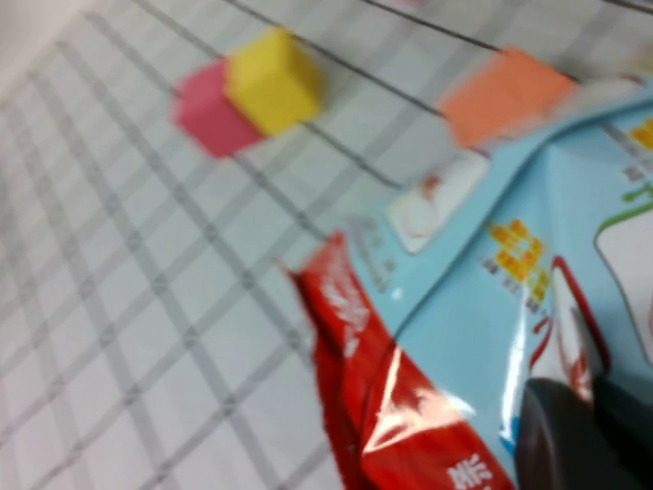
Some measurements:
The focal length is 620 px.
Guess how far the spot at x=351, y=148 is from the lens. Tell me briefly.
The depth is 308 mm.

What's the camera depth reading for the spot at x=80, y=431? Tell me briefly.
I'd say 304 mm.

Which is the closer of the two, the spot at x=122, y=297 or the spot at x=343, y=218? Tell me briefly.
That would be the spot at x=343, y=218.

